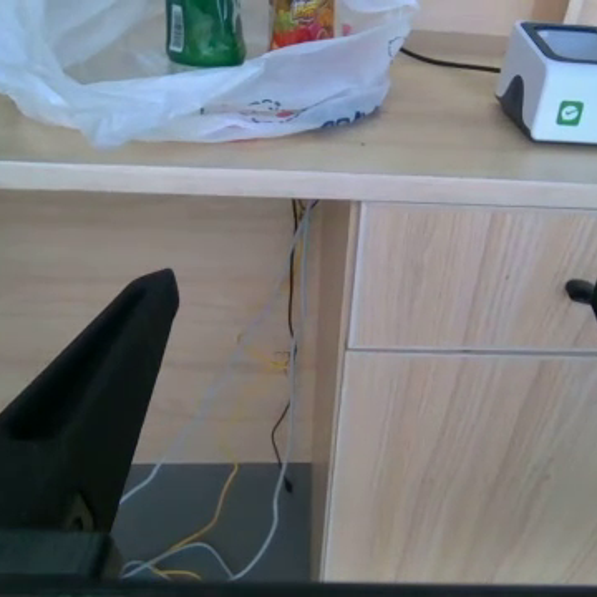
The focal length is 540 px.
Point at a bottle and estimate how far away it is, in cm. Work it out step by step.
Position in the image: (204, 24)
Endpoints: (168, 33), (242, 33)
Span in the image = 242 - 168 = 74 px
Physical span ~ 6.2 cm
Depth = focal length * physical span / span in the image = 540 * 6.2 / 74 = 45.2 cm
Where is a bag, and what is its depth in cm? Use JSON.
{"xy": [101, 97], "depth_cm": 29.8}
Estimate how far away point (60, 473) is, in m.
0.076
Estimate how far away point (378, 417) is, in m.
0.513
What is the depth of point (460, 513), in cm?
61.0
